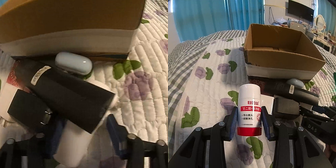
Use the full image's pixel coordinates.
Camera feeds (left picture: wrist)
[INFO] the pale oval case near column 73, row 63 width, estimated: 2.2 centimeters.
